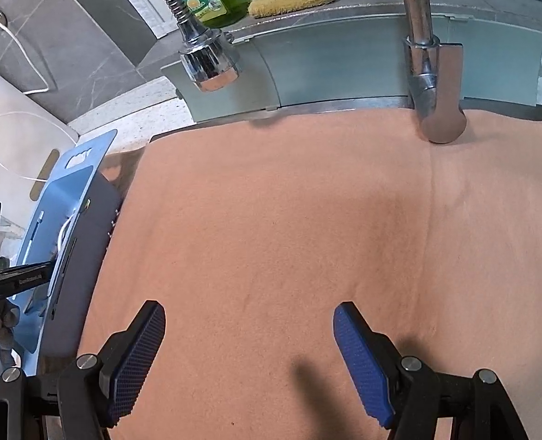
### Report the depth difference of pixel x=25, y=345 with respect to pixel x=303, y=356. A rough figure will do.
About 0.06m.

### please estimate depth for pixel x=488, y=159
A rough figure will do.
About 0.19m.

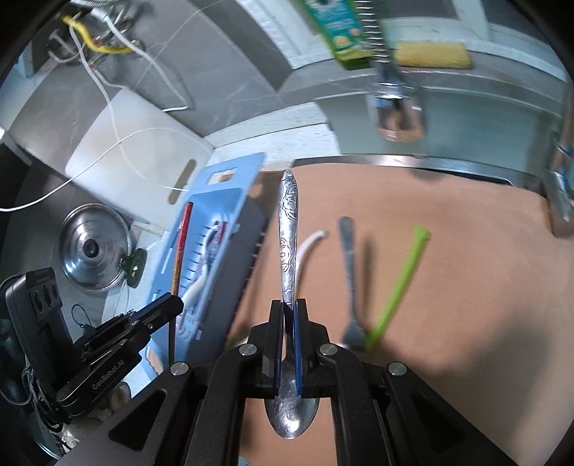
### please estimate depth for pixel x=375, y=332
A rough figure will do.
About 0.18m.

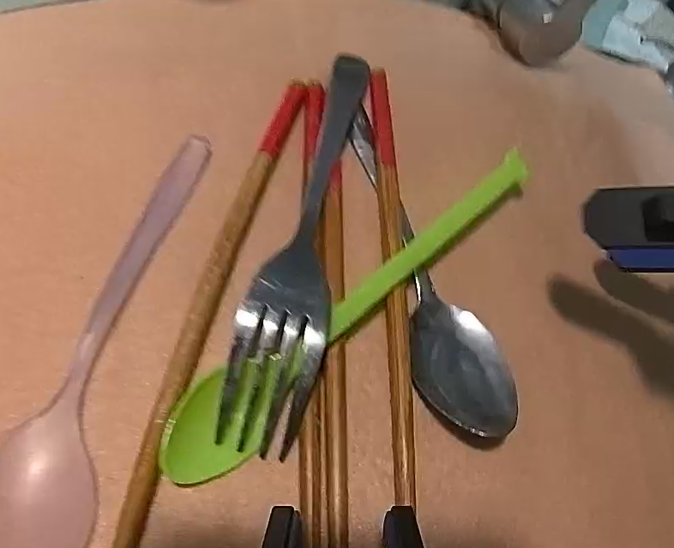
### please estimate depth for pixel x=351, y=344
A rough figure will do.
About 0.16m.

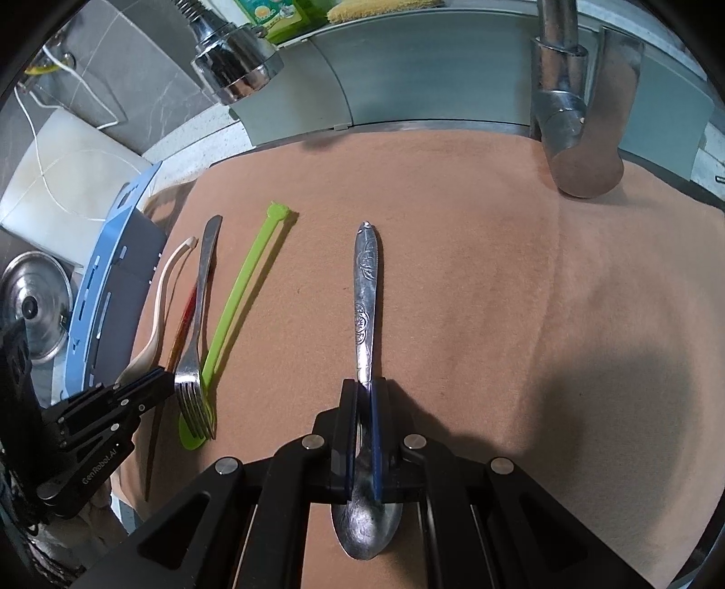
### please estimate depth for pixel x=455, y=445
A rough figure will do.
About 0.11m.

